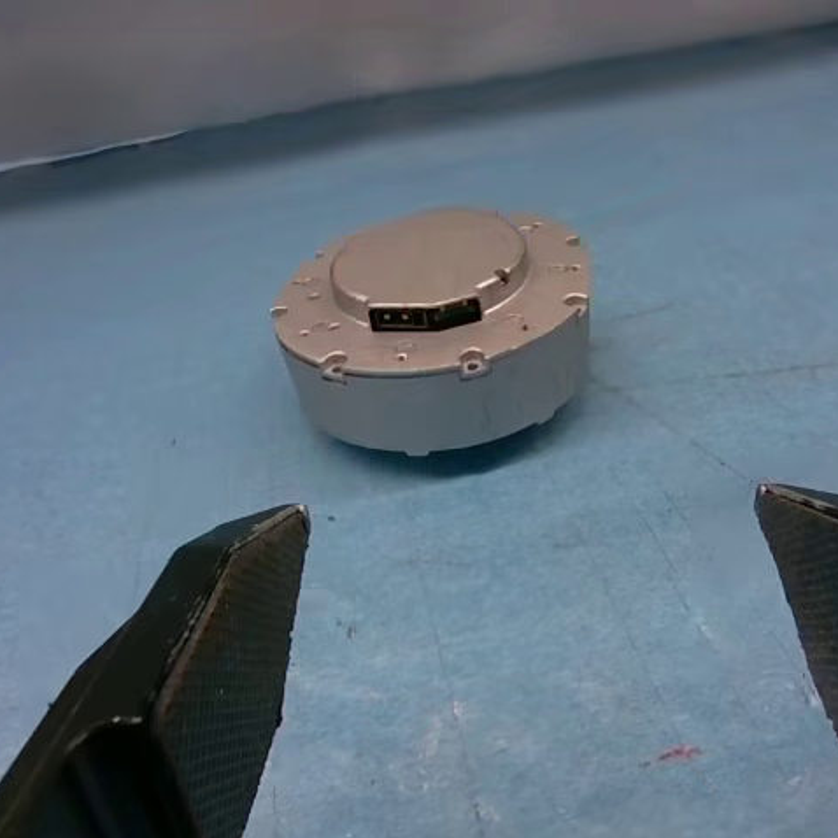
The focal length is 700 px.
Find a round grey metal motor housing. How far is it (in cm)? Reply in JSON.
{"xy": [430, 332], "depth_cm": 19.2}
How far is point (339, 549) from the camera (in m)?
0.18
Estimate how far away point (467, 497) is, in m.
0.20
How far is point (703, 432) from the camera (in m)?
0.21
